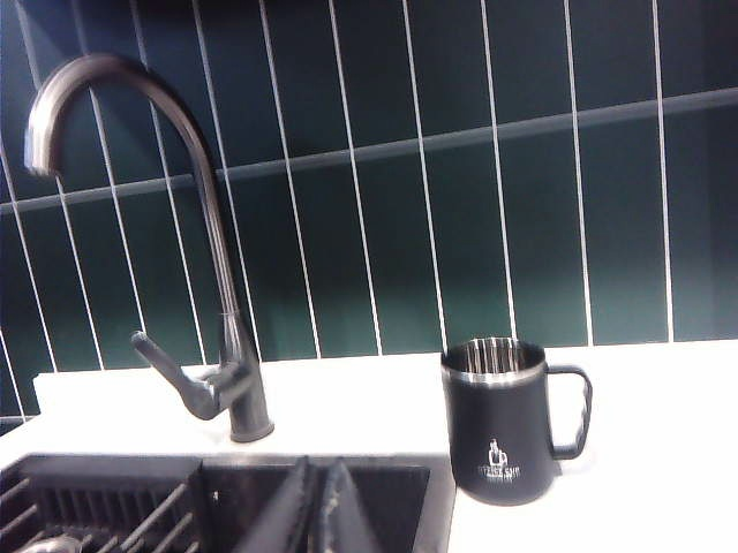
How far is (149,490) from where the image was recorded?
520 mm

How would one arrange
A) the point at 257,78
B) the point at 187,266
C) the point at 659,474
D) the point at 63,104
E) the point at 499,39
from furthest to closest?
the point at 187,266
the point at 257,78
the point at 499,39
the point at 659,474
the point at 63,104

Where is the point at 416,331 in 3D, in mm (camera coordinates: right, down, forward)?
(47, 65, 600)

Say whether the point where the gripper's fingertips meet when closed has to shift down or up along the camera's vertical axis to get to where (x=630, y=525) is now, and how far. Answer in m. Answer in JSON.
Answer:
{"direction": "down", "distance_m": 0.139}

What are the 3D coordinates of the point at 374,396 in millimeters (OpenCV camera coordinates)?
(-2, 144, 616)

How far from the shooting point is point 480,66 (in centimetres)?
52.8

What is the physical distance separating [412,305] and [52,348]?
0.507 m

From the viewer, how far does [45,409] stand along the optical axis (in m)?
0.735

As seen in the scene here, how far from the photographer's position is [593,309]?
1.807 feet

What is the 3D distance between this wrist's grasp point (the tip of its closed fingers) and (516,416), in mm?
335

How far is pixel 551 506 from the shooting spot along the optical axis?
15.82 inches

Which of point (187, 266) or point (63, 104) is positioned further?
point (187, 266)

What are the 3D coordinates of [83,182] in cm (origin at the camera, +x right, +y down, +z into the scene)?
(-36.5, -11.5, 65.9)

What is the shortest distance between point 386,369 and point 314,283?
0.430ft

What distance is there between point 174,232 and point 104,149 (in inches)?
5.18

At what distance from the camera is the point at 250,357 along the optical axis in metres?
0.568

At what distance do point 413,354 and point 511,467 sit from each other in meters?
0.219

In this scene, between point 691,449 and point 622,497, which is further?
point 691,449

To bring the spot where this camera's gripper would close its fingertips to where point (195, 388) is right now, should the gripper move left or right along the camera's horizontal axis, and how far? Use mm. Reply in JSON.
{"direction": "left", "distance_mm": 164}

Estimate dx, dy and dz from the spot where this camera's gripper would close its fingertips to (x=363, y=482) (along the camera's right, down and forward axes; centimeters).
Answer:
(-0.2, 15.4, 38.7)

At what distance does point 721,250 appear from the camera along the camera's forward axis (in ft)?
1.678

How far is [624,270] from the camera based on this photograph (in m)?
0.536

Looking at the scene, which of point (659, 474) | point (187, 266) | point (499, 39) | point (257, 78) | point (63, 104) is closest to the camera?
point (63, 104)

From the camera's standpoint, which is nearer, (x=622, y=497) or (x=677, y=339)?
(x=622, y=497)

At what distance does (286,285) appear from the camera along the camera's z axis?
0.625 meters

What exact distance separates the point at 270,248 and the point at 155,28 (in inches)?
10.99

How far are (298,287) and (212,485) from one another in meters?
0.229
